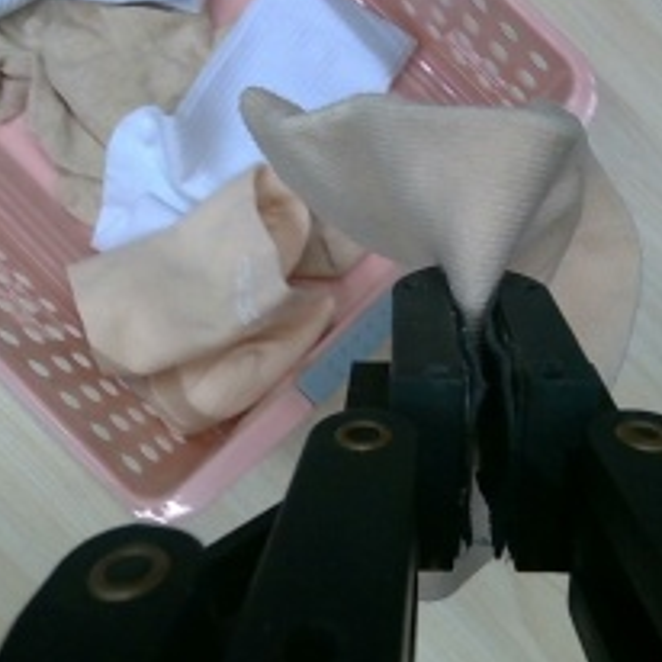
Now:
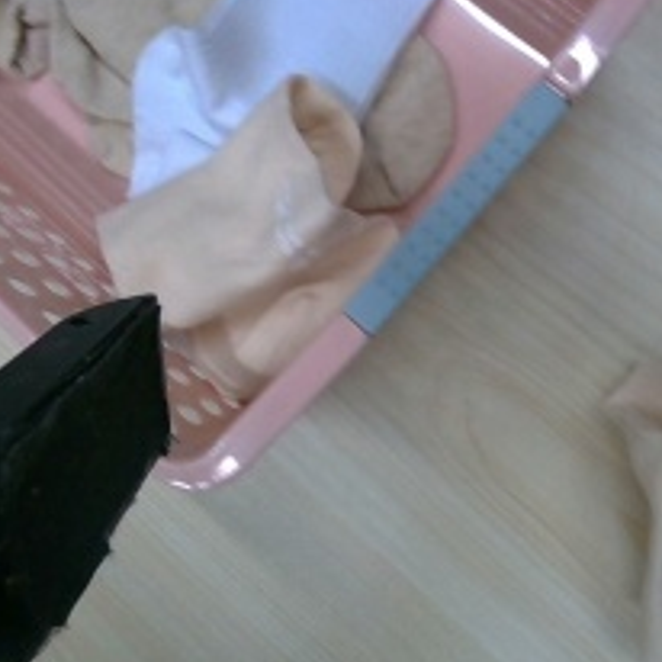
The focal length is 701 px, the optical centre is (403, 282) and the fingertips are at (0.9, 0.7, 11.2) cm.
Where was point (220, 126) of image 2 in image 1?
[186, 196]
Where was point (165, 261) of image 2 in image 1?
[132, 315]
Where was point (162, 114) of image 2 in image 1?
[132, 177]
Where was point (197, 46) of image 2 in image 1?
[175, 129]
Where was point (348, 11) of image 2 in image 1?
[307, 106]
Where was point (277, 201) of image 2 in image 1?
[238, 276]
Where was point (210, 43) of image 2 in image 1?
[186, 126]
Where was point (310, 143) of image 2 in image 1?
[267, 224]
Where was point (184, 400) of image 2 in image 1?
[143, 438]
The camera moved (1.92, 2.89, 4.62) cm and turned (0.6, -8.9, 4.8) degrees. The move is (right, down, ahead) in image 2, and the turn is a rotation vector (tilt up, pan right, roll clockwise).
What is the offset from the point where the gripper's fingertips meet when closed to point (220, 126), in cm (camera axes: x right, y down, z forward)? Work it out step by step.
Match in image 1: (186, 196)
Lens distortion: small
Without the rotation = (186, 196) rotated by (-0.6, 8.9, -4.8) degrees = (295, 220)
Shift in y = 220 - 126 = 94 px
Pixels from centre = 220 - 282 = -62 px
Depth = (focal length · move down - pixels from centre · move ahead) / shift = (701 · 2.89 - (-62) · 4.62) / 94 = (2025.89 - (-286.44)) / 94 = 2312.33 / 94 = 24.6 cm
Right of the camera = (x - centre x) · depth / focal length = (220 - 403) · 24.6 / 701 = -6.4 cm
Down from the camera = (y - centre y) · depth / focal length = (126 - 282) · 24.6 / 701 = -5.5 cm
Offset = (right, down, depth) - fingertips = (-6.4, -5.5, 24.6) - (0.9, 0.7, 11.2) = (-7.3, -6.2, 13.4) cm
Is that point where the fingertips would close? no
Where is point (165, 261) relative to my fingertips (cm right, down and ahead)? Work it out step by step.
Match in image 1: (132, 315)
Lens distortion: small
Without the rotation = (132, 315) rotated by (-0.6, 8.9, -4.8) degrees = (254, 338)
Shift in x = 254 - 165 = 89 px
Pixels from centre = 254 - 403 = -149 px
Depth = (focal length · move right - pixels from centre · move ahead) / shift = (701 · 1.92 - (-149) · 4.62) / 89 = (1345.92 - (-688.38)) / 89 = 2034.3 / 89 = 22.9 cm
Right of the camera = (x - centre x) · depth / focal length = (165 - 403) · 22.9 / 701 = -7.8 cm
Down from the camera = (y - centre y) · depth / focal length = (261 - 282) · 22.9 / 701 = -0.7 cm
Offset = (right, down, depth) - fingertips = (-7.8, -0.7, 22.9) - (0.9, 0.7, 11.2) = (-8.7, -1.4, 11.7) cm
Is that point where the fingertips would close? no
